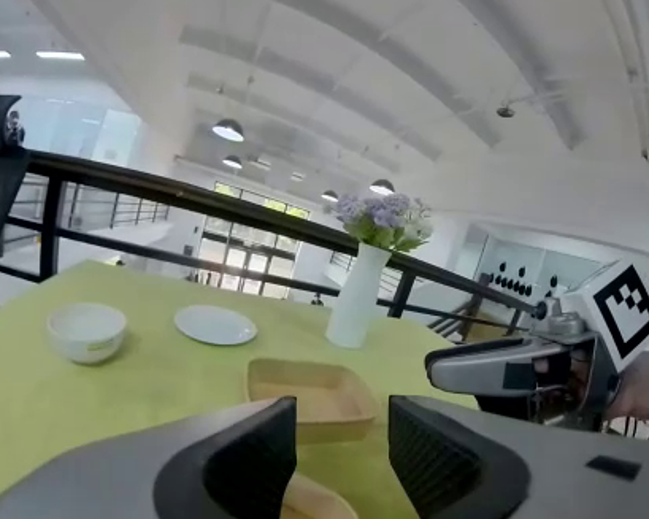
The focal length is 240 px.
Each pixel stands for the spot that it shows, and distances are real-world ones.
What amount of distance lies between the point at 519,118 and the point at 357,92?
2634 mm

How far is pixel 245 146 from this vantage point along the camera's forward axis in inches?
210.25

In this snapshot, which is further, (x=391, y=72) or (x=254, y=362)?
(x=391, y=72)

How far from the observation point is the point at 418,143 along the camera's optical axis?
14.688ft

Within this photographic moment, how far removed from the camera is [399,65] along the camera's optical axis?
2816 millimetres

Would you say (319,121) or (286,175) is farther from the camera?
(286,175)

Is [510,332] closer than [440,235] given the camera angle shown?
Yes

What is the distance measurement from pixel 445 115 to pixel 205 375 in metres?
4.63

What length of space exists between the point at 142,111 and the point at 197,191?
14.500ft

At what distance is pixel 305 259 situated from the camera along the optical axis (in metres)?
5.05

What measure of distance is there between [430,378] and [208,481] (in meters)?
0.17

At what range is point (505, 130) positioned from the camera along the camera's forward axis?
9.986 feet

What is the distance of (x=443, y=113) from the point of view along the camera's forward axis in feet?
11.25

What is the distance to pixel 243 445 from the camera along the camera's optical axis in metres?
0.07

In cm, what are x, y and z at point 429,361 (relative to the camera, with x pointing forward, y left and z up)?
(18.1, -8.8, -8.6)

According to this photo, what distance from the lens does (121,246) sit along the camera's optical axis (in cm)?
64.8

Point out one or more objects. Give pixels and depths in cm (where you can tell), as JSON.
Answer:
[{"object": "white plate", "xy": [216, 327], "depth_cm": 41.3}, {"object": "small white bowl", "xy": [89, 334]}]

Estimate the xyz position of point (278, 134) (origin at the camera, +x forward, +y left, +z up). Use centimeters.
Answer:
(526.7, 108.7, 292.2)
